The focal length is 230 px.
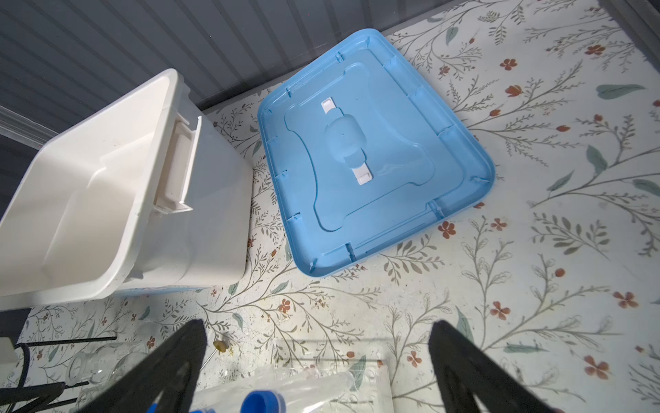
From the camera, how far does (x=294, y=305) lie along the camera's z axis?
0.943 feet

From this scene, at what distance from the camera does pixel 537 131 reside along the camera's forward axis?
0.24 metres

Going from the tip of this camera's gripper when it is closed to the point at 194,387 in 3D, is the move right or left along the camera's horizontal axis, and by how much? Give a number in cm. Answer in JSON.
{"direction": "left", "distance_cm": 4.4}

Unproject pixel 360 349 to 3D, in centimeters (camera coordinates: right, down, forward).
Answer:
(4.4, 14.5, 24.1)

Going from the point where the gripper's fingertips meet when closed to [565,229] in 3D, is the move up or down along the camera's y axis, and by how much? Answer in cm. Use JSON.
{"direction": "up", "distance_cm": 2.6}

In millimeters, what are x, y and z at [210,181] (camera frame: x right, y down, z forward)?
(-127, -21, 277)

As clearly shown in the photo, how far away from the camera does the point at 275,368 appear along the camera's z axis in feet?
0.88

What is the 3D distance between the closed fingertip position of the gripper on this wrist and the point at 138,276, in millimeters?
176

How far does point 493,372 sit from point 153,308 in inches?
18.46

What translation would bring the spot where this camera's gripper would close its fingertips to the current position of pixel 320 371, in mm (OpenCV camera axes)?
(5, 121, 154)

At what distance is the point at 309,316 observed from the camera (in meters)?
0.28

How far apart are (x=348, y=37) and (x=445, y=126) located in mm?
233

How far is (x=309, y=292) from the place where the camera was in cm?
28.5

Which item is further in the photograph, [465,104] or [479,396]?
[465,104]

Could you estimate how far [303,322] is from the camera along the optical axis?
0.28 m

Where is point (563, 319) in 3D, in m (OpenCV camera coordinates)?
(0.201, 0.091, 0.189)

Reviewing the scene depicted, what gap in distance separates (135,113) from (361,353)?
0.39 metres

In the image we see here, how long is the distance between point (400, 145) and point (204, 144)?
0.791 feet

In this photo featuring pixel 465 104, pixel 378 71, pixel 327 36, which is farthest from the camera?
pixel 327 36

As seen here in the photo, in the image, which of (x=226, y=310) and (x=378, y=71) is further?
(x=378, y=71)

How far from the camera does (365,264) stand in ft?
0.89

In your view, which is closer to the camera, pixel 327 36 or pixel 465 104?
pixel 465 104

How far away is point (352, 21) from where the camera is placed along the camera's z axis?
0.41 metres

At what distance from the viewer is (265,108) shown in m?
0.43

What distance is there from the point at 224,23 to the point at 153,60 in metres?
0.18

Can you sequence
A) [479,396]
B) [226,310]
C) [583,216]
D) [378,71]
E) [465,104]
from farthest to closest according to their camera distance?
[378,71] → [226,310] → [465,104] → [583,216] → [479,396]

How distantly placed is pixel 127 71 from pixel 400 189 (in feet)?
1.96
